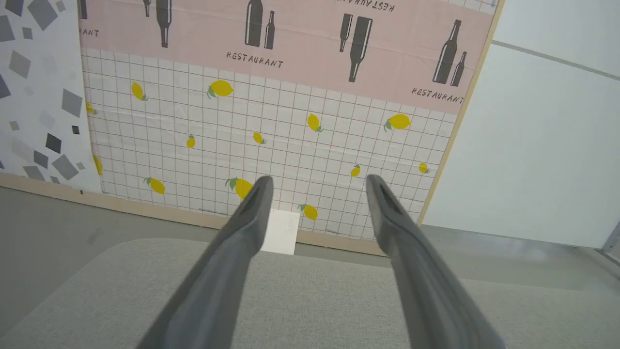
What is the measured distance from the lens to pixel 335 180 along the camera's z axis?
860mm

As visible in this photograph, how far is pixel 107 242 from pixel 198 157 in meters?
0.440

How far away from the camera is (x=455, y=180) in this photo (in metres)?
1.039

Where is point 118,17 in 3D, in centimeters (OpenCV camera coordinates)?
(-57.6, -44.4, 67.5)

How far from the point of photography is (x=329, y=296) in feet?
1.091

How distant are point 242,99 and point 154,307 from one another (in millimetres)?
622

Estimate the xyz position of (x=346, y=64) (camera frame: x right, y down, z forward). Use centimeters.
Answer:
(11.1, -30.9, 72.3)

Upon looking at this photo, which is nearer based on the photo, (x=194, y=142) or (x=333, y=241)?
(x=194, y=142)

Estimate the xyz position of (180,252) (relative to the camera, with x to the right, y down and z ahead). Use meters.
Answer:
(-0.210, 0.141, 0.375)

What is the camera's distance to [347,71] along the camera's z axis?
0.730m

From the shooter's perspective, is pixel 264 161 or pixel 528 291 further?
pixel 264 161

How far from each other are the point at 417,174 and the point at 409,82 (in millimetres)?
319

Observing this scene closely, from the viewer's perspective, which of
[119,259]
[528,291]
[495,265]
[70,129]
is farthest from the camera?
[495,265]

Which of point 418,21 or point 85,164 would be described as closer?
point 418,21

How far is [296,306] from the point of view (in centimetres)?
30.8

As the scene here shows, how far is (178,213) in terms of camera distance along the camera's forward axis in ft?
3.062

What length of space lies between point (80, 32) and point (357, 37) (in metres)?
0.855

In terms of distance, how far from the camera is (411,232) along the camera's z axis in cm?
7.4

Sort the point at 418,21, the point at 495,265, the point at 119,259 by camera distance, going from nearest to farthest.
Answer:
the point at 119,259
the point at 418,21
the point at 495,265

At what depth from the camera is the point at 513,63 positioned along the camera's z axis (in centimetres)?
86.2

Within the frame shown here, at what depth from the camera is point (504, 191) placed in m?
1.055

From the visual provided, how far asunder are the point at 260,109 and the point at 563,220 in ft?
4.997

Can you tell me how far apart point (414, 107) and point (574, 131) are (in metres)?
0.804
